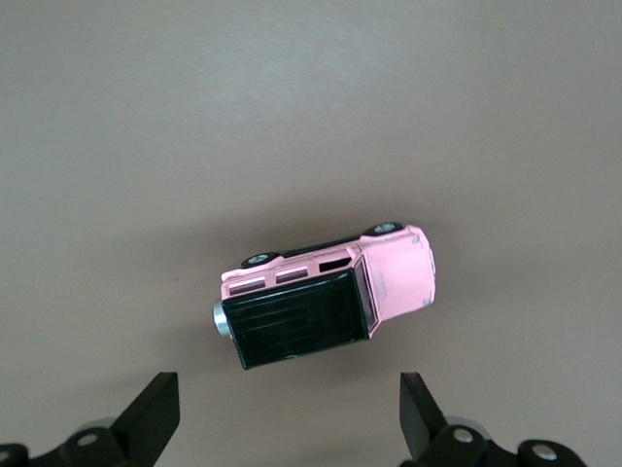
distance from camera to the jeep at (x=395, y=277)	21 centimetres
measured depth of the spot at pixel (x=482, y=56)	22 centimetres
3D distance between the spot at pixel (x=41, y=307) and the jeep at (x=395, y=277)	22 centimetres
the spot at pixel (x=514, y=36) camera distance	21 centimetres
Distance (the spot at pixel (x=482, y=56), the spot at pixel (x=293, y=108))	11 centimetres
the spot at pixel (x=41, y=307) range from camera	24 centimetres
